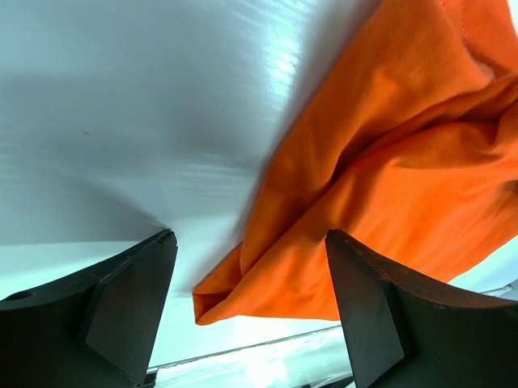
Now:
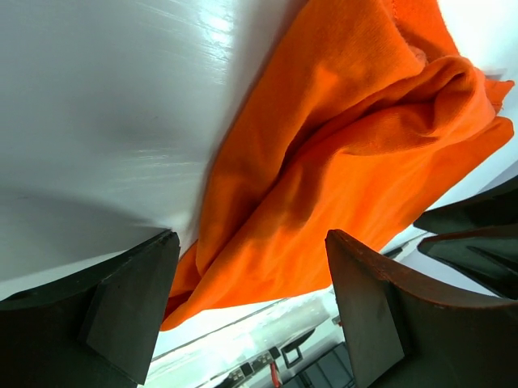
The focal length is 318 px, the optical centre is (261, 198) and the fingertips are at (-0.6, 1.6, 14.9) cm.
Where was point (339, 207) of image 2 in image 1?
[391, 229]
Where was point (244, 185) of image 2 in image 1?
[294, 190]
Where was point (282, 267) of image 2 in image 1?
[324, 283]
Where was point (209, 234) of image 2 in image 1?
[253, 236]
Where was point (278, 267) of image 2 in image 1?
[320, 282]
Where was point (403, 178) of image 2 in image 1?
[465, 208]
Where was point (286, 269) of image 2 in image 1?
[328, 286]
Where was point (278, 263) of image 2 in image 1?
[320, 278]
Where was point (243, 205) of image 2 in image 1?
[291, 210]
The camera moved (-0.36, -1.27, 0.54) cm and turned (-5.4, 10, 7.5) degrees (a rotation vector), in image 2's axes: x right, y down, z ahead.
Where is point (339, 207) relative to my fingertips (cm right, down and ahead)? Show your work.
Same point in image 1: (391, 229)
Lens distortion: small
Corrected for the turn = (391, 229) rotated by (5.4, -10, -7.5) degrees = (331, 185)
Shift in y = 185 - 207 = -22 px
Pixels from centre = 185 - 198 = -13 px
Depth = (focal length × move down - pixels from centre × move ahead) / shift = (318 × (-1.27) - (-13) × 0.54) / (-22) = (-403.86 - (-7.02)) / (-22) = -396.84 / (-22) = 18.0 cm
Right of the camera = (x - centre x) × depth / focal length = (339 - 261) × 18.0 / 318 = 4.4 cm
Down from the camera = (y - centre y) × depth / focal length = (207 - 198) × 18.0 / 318 = 0.5 cm
Offset = (right, down, depth) - fingertips = (4.4, 0.5, 18.0) - (-0.6, 1.6, 14.9) = (5.0, -1.1, 3.1) cm
Would closing now pinch that exact spot? no
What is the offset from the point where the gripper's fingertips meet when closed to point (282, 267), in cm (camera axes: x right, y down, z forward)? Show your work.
Same point in image 1: (324, 283)
Lens distortion: small
Corrected for the turn = (324, 283) rotated by (5.4, -10, -7.5) degrees = (275, 245)
Shift in y = 245 - 267 = -22 px
Pixels from centre = 245 - 198 = 47 px
Depth = (focal length × move down - pixels from centre × move ahead) / shift = (318 × (-1.27) - 47 × 0.54) / (-22) = (-403.86 - 25.38) / (-22) = -429.24 / (-22) = 19.5 cm
Right of the camera = (x - centre x) × depth / focal length = (282 - 261) × 19.5 / 318 = 1.3 cm
Down from the camera = (y - centre y) × depth / focal length = (267 - 198) × 19.5 / 318 = 4.2 cm
Offset = (right, down, depth) - fingertips = (1.3, 4.2, 19.5) - (-0.6, 1.6, 14.9) = (1.9, 2.6, 4.6) cm
Would closing now pinch that exact spot? no
